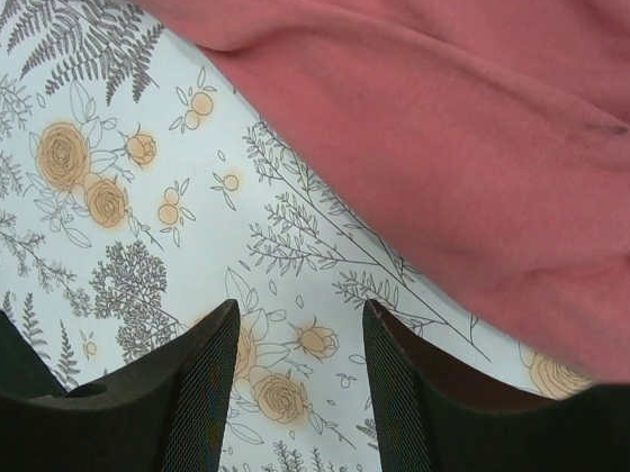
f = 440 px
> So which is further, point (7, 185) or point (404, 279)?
point (7, 185)
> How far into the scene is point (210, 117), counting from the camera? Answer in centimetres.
22.5 centimeters
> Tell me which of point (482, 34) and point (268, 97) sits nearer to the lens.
point (482, 34)
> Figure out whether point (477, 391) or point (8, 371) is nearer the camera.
point (477, 391)
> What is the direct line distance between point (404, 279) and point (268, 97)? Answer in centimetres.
10.7 centimeters
